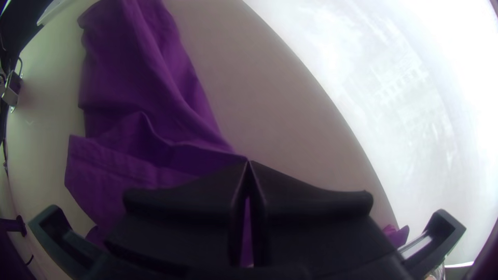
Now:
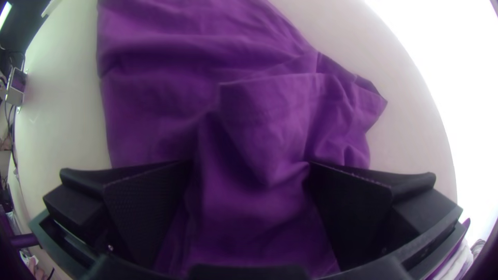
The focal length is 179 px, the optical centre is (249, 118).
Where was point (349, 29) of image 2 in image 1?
[262, 76]
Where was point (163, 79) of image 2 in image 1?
[134, 111]
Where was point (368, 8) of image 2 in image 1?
[289, 54]
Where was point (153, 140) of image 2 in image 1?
[127, 144]
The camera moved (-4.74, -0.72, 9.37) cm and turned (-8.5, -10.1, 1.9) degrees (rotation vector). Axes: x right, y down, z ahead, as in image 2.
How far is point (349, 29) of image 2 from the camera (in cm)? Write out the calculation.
Same point in image 1: (262, 76)
Lens distortion: too large to triangulate
Depth ≈ 15.7 cm
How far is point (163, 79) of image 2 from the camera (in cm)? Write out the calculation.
Same point in image 1: (134, 111)
Lens distortion: too large to triangulate
Depth ≈ 10.3 cm
